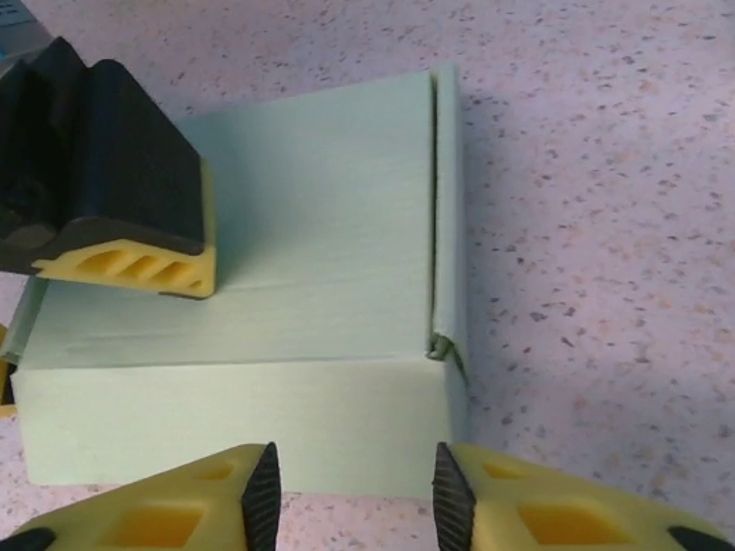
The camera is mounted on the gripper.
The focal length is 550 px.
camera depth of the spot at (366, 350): 144 mm
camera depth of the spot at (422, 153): 171 mm
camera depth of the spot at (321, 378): 148 mm
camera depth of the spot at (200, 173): 154 mm
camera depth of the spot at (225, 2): 321 mm
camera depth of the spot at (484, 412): 168 mm
